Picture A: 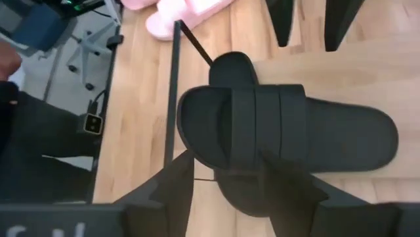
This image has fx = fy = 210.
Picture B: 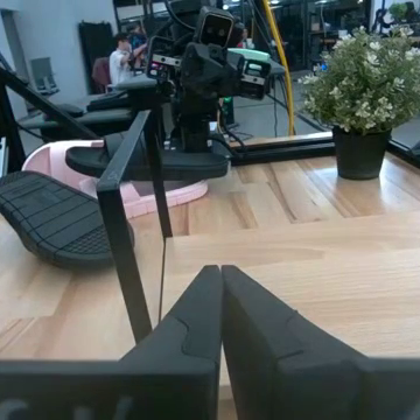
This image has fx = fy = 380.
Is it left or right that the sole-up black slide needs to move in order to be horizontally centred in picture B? right
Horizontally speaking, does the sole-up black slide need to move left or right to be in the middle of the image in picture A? left
